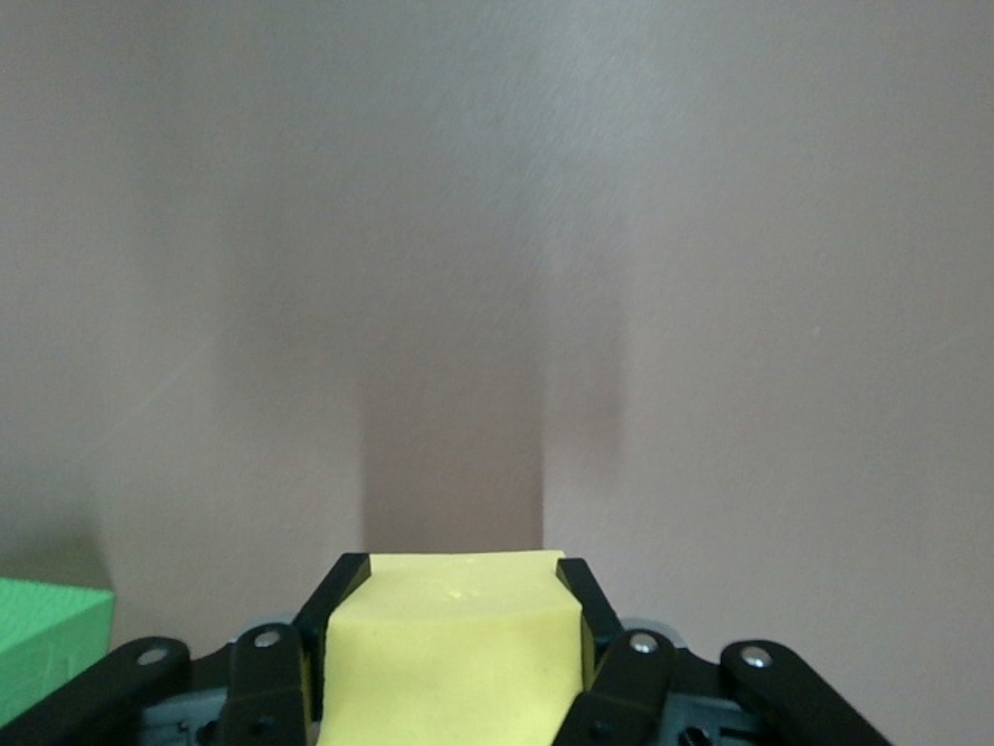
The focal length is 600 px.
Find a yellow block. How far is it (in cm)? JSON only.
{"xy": [454, 648], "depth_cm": 12.4}
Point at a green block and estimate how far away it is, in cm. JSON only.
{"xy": [53, 625], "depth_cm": 18.9}
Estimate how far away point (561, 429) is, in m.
0.219
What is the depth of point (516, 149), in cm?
22.3
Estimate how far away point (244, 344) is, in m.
0.218
